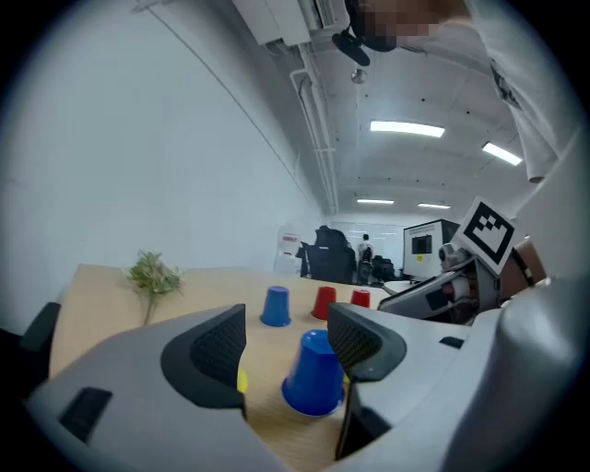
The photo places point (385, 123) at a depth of 147 cm.
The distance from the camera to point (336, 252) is 115 cm.
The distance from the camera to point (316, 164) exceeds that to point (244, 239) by 249 cm.
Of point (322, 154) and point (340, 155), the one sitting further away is point (340, 155).
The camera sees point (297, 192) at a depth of 250 cm.
